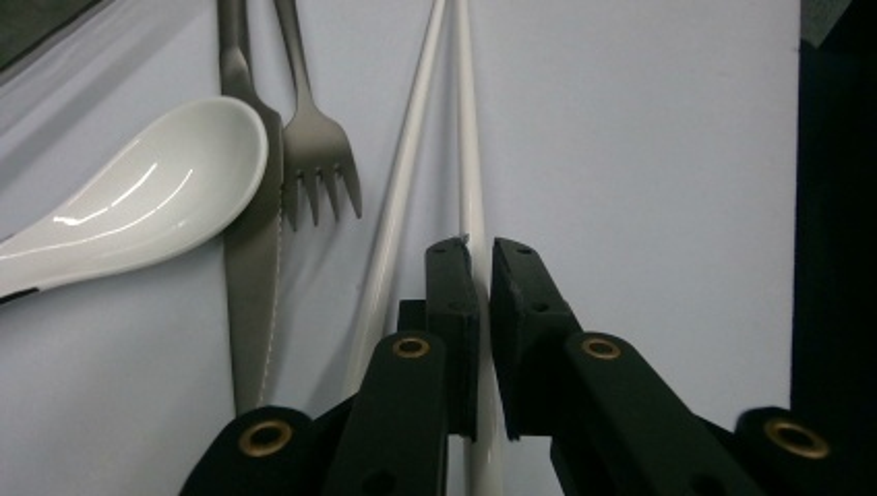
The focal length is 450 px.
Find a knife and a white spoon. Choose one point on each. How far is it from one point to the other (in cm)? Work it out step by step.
Knife: at (253, 238), depth ≈ 13.0 cm
White spoon: at (174, 187), depth ≈ 12.4 cm
Gap in the image plane ≈ 2.4 cm
Depth gap = 13.0 - 12.4 = 0.6 cm
Distance = √(gap in the image plane² + depth gap²) = √(2.4² + 0.6²) = 2.5 cm
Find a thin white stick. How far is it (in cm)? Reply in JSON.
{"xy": [375, 292], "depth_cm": 13.0}
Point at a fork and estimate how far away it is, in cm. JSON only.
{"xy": [317, 156], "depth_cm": 14.8}
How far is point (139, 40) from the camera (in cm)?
16.5
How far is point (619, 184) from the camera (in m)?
0.158
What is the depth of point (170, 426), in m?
0.110
